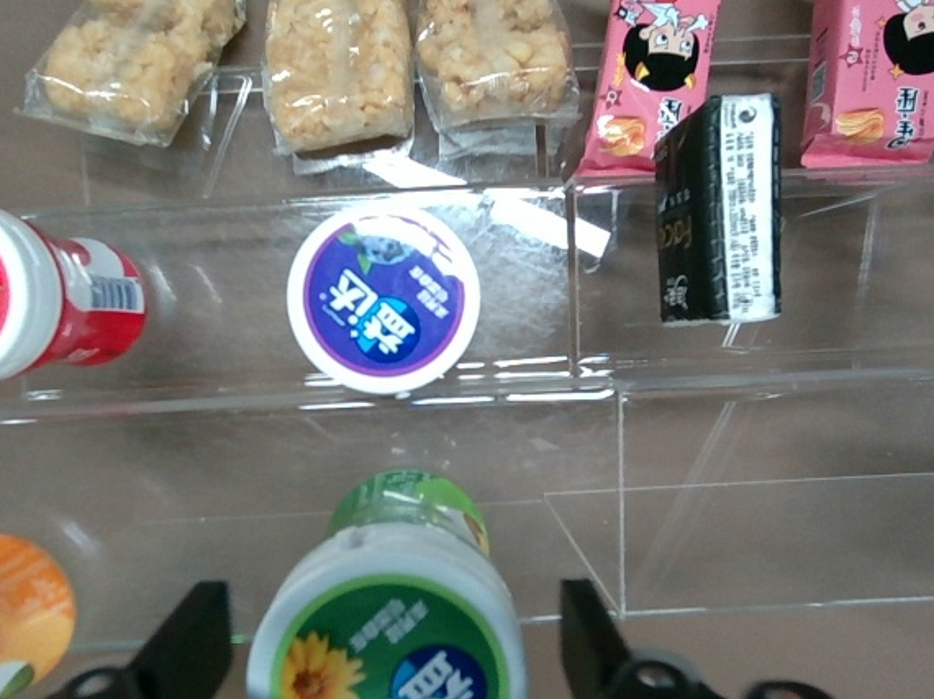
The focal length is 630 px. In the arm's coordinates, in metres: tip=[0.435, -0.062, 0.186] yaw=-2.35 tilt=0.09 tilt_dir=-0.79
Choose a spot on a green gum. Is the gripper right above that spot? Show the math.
Green gum: pixel (389, 663)
Spot straight below the gripper: (400, 592)
Error right in the image ≈ 0.001 m
Error up in the image ≈ -0.001 m
Image right, in the arm's axes = (cos(yaw), sin(yaw)) = (cos(-2.35), sin(-2.35)) = (-0.703, -0.711)
Image up, in the arm's axes = (-sin(yaw), cos(yaw)) = (0.711, -0.703)
Move = error right × image right + error up × image up = 0.001 × (-0.703, -0.711) + (-0.001) × (0.711, -0.703) = (-0.001, 0.000) m
New position = tip + move = (0.435, -0.062) + (-0.001, 0.000) = (0.434, -0.062) m
Distance to move = √((-0.001)² + 0.000²) = 0.001 m
Lined up (within 0.02 m)? 0.001 < 0.02, so yes
